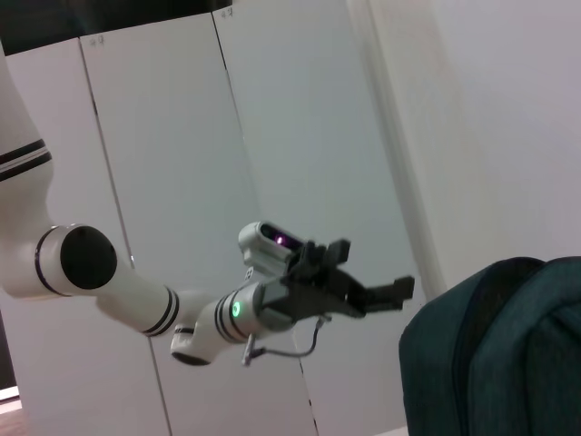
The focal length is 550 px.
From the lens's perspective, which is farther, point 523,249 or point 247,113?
point 247,113

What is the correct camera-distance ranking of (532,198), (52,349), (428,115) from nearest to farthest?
(532,198)
(428,115)
(52,349)

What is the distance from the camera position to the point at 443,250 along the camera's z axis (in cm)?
130.4

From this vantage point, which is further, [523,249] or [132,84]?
[132,84]

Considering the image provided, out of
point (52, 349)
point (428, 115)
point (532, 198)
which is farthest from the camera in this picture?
point (52, 349)

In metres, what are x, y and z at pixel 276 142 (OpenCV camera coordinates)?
(-0.057, -0.215, 1.524)

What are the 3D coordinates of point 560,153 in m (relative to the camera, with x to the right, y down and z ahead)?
(0.381, -0.095, 0.802)

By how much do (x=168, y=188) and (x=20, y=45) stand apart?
3.282 m

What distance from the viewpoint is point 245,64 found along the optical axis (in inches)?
61.37

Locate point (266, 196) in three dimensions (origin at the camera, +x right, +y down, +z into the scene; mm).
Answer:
(-85, -64, 1521)

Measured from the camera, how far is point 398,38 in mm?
1261

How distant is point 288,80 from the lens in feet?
5.025

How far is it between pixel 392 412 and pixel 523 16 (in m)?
1.072

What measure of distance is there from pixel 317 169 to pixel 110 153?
580 mm

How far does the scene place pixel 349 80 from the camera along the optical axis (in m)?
1.503

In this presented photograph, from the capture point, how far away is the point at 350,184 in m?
1.490

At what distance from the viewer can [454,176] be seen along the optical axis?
3.783 ft

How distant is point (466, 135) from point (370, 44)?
0.502 metres

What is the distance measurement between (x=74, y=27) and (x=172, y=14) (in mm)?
721

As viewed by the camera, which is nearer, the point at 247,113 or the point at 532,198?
the point at 532,198

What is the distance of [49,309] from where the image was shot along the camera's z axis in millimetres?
1478

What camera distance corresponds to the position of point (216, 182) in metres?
1.541

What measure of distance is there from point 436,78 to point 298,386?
2.883 feet
